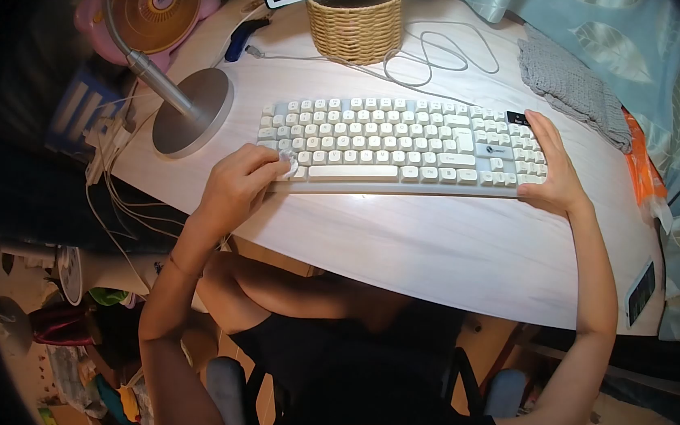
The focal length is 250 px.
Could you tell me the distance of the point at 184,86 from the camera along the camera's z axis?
366 mm

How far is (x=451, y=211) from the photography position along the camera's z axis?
0.911ft

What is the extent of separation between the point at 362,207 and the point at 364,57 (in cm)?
23.3

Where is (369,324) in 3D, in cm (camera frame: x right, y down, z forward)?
(6.3, 24.5, 50.6)

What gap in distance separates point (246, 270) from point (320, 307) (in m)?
0.170

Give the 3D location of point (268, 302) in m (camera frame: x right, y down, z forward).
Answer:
(-0.150, 0.184, 0.474)

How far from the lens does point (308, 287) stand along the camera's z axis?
0.484 metres

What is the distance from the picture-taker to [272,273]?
18.54 inches

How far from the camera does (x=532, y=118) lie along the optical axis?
0.817 ft

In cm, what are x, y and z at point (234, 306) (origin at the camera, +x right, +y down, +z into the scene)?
(-22.2, 19.3, 45.9)

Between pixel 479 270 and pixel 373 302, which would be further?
pixel 373 302

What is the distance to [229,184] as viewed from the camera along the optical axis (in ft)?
0.763

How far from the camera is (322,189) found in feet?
0.971

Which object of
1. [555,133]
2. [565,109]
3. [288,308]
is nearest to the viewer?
[555,133]

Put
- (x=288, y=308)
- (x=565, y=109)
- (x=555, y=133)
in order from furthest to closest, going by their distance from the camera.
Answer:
(x=288, y=308)
(x=565, y=109)
(x=555, y=133)

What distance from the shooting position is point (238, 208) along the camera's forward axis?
0.804 ft

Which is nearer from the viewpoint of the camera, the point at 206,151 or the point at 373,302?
the point at 206,151

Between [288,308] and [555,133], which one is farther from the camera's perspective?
[288,308]

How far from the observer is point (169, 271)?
250 millimetres

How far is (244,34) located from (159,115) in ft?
0.753

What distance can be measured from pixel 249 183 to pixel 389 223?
161mm

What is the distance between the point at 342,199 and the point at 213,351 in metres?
1.211

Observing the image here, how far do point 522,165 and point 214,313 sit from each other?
2.010 ft
